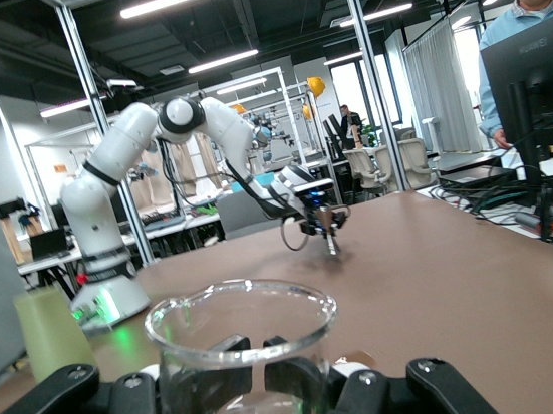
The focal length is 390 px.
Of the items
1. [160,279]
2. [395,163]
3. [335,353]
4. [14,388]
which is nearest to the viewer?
[335,353]

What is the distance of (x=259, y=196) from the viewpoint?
111.6cm

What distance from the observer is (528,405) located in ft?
1.30

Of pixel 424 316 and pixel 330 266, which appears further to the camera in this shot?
pixel 330 266

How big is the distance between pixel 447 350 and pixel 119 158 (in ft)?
2.91

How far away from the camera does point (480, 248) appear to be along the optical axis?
82.7 cm

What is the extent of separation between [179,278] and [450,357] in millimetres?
979

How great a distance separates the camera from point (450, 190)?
1354 mm

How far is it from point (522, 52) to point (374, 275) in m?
0.72

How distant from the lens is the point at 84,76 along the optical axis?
5.314 feet

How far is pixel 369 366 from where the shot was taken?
1.780 ft

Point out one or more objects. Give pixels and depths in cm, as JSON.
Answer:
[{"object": "cup", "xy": [242, 353], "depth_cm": 9.8}]

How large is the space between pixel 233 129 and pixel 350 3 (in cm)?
83.4

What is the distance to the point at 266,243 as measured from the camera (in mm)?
1469

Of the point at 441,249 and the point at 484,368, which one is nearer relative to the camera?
the point at 484,368

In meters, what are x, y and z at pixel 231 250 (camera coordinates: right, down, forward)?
(-0.175, 0.168, 1.525)

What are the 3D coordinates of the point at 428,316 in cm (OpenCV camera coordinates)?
(24.5, 17.7, 62.4)

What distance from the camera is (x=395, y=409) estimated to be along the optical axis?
99 millimetres
